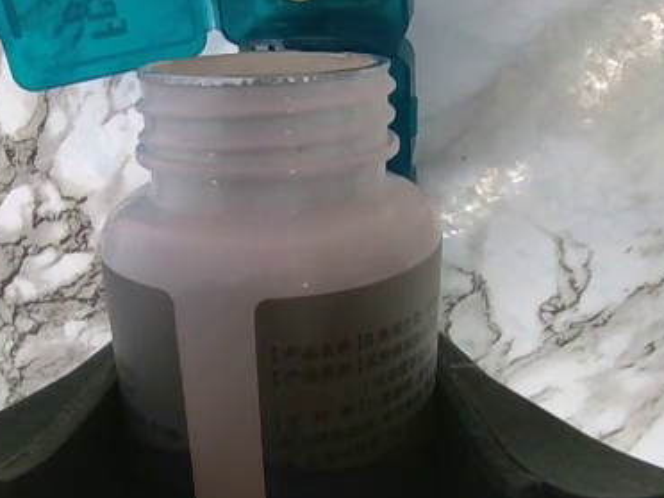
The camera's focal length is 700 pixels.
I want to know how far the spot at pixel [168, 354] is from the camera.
about 3.5 inches
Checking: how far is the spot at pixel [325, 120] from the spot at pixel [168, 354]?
about 1.4 inches
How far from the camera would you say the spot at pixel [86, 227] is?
about 8.1 inches
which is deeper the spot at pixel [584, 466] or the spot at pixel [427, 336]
the spot at pixel [427, 336]
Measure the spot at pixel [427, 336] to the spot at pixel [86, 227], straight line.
about 5.5 inches
